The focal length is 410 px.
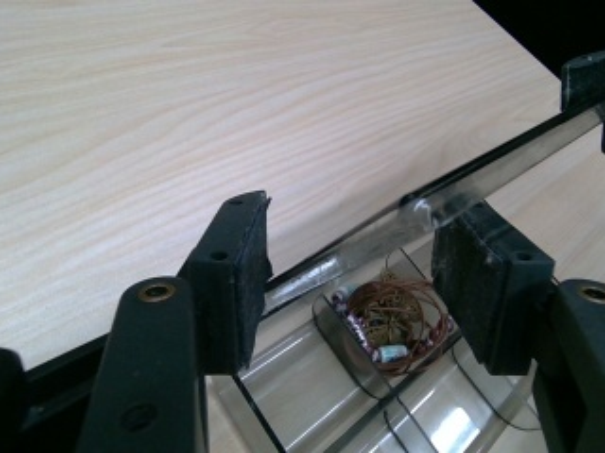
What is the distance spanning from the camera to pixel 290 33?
1.168ft

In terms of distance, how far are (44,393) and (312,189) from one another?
21.7 cm

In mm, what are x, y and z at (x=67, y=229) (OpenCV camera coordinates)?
(-117, 1, 211)

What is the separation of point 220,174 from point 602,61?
0.205m

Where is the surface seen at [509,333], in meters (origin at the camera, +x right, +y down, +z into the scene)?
(0.041, 0.021, 0.078)

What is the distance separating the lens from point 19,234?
20.3 cm

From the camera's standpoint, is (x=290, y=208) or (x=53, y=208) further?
(x=290, y=208)

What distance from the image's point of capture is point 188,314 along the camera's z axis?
2.68 inches

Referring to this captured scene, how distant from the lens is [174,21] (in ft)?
1.045

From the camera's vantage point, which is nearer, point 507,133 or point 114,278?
point 114,278

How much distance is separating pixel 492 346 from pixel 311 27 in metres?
0.356

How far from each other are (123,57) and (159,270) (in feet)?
0.529

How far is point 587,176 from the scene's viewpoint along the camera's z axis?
37.8cm

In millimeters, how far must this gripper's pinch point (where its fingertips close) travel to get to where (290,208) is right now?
149

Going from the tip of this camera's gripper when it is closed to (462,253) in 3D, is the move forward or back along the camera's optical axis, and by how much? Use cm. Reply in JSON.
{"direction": "back", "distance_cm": 2.1}

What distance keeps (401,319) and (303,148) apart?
0.137 metres

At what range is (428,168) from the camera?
31.6 centimetres

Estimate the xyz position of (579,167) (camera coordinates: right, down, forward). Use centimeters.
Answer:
(26.9, -5.8, 38.2)

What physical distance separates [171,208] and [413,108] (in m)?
0.227

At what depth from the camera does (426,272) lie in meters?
0.262

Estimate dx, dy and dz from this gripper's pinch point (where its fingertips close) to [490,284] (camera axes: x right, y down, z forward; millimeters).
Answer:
(21, 9, -33)

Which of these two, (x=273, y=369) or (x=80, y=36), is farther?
(x=80, y=36)

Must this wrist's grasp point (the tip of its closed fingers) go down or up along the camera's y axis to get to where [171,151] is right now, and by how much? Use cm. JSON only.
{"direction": "up", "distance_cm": 4.7}

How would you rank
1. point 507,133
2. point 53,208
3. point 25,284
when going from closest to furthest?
point 25,284, point 53,208, point 507,133

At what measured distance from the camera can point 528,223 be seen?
31.6 cm

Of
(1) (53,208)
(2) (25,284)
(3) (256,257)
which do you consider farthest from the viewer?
(1) (53,208)

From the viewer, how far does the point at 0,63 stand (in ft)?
0.827
